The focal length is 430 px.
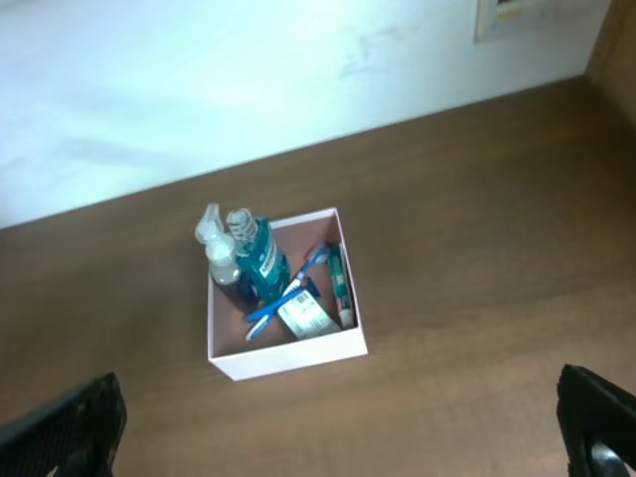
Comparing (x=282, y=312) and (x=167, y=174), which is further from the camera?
(x=167, y=174)

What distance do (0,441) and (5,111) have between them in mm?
794

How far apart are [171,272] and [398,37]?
54.0 cm

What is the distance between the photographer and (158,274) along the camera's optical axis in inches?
29.07

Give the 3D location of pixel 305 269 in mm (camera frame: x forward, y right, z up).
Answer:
(669, -19, -48)

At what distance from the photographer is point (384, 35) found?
0.684 meters

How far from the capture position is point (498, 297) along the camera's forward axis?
0.599 metres

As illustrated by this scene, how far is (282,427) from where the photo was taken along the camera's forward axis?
558mm

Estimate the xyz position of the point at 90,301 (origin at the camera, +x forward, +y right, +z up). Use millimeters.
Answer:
(732, -383, -106)

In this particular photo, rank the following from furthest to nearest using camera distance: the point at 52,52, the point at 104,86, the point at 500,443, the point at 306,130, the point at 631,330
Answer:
the point at 306,130 > the point at 104,86 > the point at 52,52 > the point at 631,330 > the point at 500,443

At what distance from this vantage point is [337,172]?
2.597 feet

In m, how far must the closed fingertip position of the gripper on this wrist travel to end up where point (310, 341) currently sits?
0.434

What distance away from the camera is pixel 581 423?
7.9cm

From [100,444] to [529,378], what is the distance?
1.828ft

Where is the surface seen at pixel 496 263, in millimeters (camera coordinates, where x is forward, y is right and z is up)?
(630, 264, -36)

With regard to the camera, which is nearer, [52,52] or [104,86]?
[52,52]

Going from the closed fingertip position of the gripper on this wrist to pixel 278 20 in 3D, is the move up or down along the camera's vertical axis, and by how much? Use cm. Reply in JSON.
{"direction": "up", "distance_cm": 36.0}

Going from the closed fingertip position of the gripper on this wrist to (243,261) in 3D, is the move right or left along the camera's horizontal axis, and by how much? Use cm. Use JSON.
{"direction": "left", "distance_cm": 9.9}

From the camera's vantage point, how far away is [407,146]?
0.795m

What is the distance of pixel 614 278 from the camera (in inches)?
22.89

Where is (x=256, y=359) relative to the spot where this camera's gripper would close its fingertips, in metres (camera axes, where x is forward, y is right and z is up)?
(0.449, -0.079, -0.118)

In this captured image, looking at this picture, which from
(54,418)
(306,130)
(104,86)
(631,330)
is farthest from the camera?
(306,130)

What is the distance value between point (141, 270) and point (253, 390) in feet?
1.009

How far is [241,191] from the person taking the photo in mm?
811

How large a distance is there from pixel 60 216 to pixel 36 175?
103 millimetres

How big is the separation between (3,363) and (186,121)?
0.493 meters
